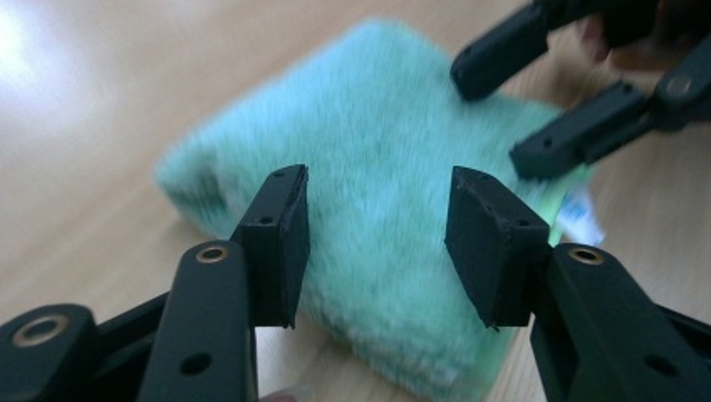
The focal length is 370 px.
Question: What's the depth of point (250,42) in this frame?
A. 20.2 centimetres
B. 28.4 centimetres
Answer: A. 20.2 centimetres

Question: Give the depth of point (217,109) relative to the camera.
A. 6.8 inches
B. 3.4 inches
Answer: A. 6.8 inches

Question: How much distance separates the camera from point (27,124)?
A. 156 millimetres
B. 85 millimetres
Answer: A. 156 millimetres

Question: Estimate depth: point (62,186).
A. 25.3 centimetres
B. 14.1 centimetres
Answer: B. 14.1 centimetres

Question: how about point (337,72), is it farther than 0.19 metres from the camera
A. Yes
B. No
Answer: B. No

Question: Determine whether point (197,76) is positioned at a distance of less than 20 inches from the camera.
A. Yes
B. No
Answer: A. Yes

